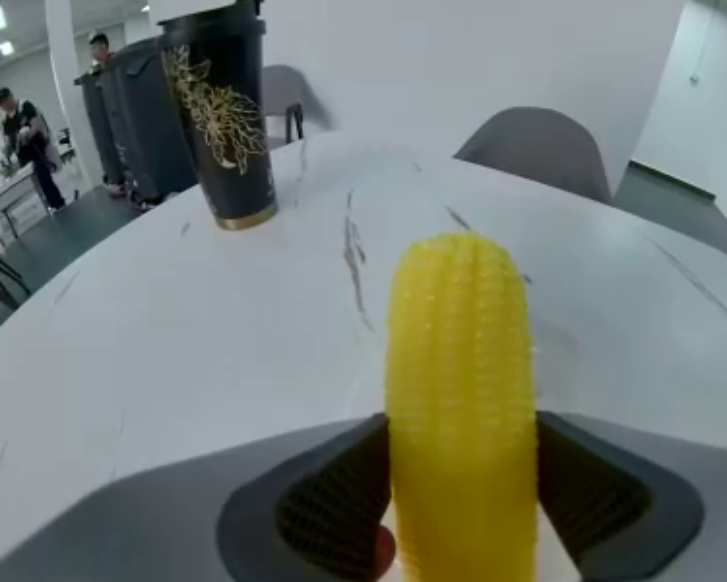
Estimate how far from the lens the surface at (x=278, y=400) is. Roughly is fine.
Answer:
16 cm
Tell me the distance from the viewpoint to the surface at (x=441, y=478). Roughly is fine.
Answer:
7 cm
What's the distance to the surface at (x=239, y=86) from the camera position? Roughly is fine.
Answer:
20 cm
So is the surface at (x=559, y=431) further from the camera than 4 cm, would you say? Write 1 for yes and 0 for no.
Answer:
1
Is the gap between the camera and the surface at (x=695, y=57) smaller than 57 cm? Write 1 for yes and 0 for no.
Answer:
0
